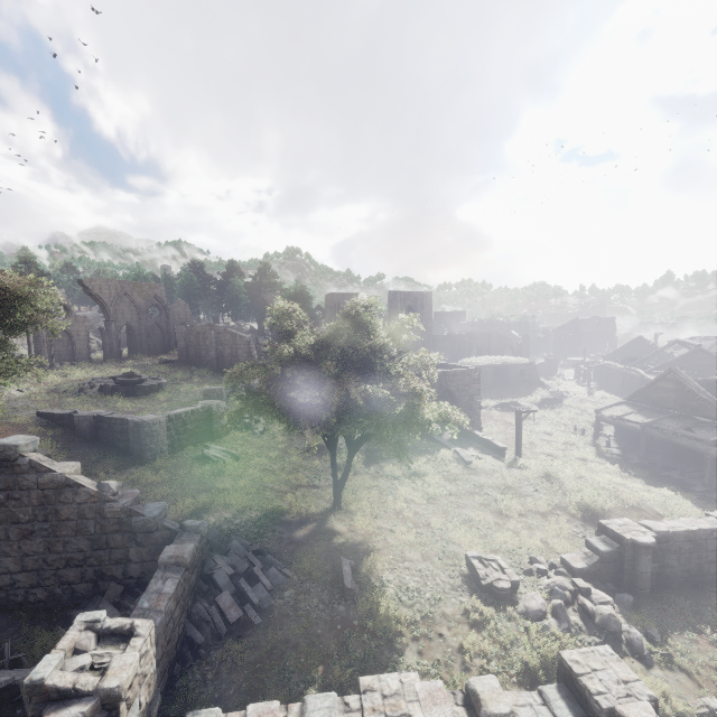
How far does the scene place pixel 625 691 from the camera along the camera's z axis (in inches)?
288

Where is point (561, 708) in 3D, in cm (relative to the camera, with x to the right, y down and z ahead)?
(422, 727, 745)

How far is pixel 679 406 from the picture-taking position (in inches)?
968

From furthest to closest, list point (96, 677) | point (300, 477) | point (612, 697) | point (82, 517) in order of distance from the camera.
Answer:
point (300, 477) → point (82, 517) → point (612, 697) → point (96, 677)

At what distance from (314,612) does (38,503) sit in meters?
8.57

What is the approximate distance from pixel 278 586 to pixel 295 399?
6513mm

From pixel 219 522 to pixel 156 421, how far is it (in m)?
8.27

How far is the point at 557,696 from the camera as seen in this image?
7695mm

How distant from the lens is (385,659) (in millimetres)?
9625

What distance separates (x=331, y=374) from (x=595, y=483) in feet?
54.3

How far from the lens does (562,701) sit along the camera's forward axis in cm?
758

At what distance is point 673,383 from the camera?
81.6 ft

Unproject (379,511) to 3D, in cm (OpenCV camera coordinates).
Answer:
(98, 726, 1702)

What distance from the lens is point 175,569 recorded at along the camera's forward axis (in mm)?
9438

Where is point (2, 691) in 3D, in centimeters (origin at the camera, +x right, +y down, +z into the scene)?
(-798, 748, 805)

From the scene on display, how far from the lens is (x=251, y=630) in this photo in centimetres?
1010

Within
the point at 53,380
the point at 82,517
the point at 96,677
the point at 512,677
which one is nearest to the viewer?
the point at 96,677

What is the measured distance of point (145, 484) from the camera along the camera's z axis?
17.5 m

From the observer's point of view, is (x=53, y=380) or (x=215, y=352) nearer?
(x=53, y=380)

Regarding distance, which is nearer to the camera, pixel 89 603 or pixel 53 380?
pixel 89 603

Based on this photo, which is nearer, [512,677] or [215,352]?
[512,677]

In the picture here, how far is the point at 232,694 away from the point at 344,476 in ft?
28.9

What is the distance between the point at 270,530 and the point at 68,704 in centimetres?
904
